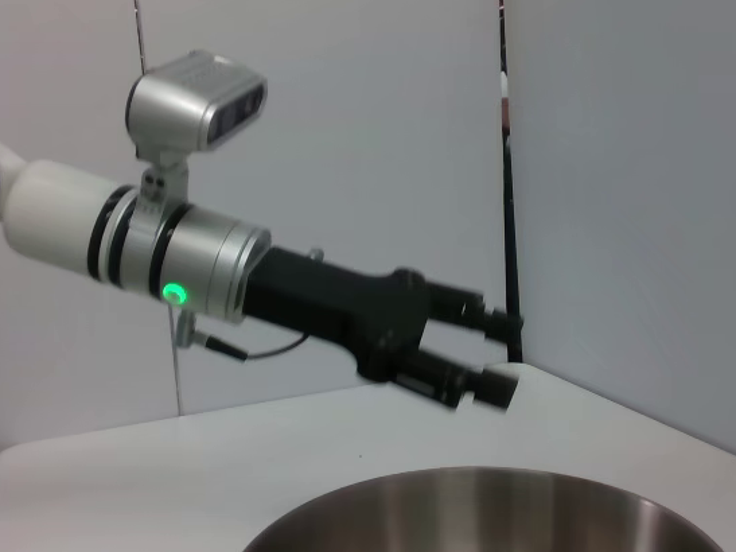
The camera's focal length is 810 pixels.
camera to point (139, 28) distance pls 0.792 m
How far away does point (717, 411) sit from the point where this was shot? 0.706 m
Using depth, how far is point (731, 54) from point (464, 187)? 0.360 m
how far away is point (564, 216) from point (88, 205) 0.564 m
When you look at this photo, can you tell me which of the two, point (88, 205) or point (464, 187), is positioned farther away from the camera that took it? point (464, 187)
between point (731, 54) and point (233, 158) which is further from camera point (233, 158)
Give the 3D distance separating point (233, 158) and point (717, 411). 0.520 m
